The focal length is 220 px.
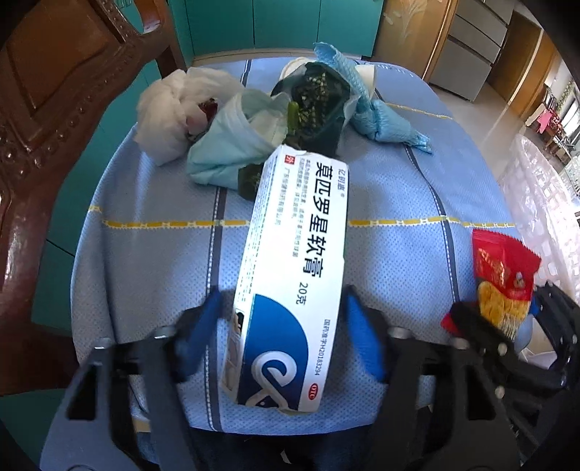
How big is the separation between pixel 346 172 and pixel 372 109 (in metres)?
0.087

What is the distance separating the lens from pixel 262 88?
211 mm

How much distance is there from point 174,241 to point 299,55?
1.532 m

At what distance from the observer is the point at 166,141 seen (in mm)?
141

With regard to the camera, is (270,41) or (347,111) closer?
(347,111)

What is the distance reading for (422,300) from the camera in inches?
4.55

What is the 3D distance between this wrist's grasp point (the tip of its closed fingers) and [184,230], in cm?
7.3

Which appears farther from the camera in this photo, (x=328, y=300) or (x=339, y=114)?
(x=339, y=114)

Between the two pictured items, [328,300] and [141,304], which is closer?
[328,300]

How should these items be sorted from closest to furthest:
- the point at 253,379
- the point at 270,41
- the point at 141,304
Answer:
the point at 253,379, the point at 141,304, the point at 270,41

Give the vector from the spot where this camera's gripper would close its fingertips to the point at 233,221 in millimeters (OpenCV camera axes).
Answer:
(-30, -42, 10)

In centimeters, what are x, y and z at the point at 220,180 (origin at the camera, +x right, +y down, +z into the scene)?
(-3.9, -3.4, 14.1)

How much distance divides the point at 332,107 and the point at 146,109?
0.448 ft

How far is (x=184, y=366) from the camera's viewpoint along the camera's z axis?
2.51 inches

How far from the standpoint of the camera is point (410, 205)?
0.143 metres

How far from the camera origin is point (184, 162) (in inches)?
6.46

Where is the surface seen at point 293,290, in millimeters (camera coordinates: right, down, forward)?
(6, 25, 93)

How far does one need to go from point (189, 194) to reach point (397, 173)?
158mm

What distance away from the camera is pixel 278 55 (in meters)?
1.108

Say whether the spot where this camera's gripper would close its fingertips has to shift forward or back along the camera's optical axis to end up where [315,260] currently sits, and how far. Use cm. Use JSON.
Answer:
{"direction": "back", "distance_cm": 3.2}

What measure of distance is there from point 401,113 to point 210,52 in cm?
152.3

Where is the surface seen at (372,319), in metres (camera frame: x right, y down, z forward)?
(0.039, 0.036, 0.083)

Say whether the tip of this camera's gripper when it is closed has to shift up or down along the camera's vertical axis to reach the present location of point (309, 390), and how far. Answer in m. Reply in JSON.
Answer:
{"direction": "down", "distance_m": 0.037}

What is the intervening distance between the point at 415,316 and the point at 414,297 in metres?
0.012

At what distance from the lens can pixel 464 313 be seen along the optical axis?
0.092 metres

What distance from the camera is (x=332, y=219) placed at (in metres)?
0.106

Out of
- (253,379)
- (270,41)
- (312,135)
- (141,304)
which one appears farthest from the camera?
(270,41)
